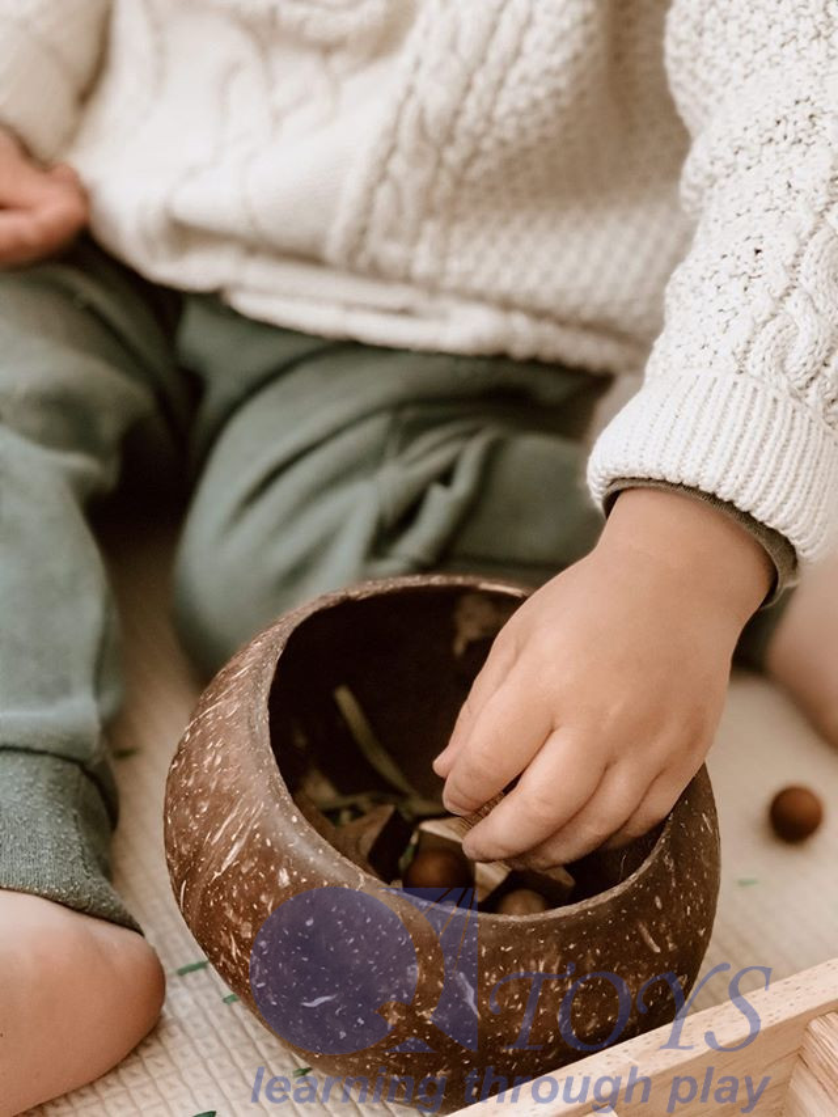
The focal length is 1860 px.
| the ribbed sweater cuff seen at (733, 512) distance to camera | 18 inches |
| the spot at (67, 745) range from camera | 20 inches |
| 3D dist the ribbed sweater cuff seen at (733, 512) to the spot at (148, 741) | 8 inches |
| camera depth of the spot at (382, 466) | 24 inches |
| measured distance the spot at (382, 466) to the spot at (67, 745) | 6 inches |
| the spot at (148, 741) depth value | 23 inches |
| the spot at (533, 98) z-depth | 22 inches |
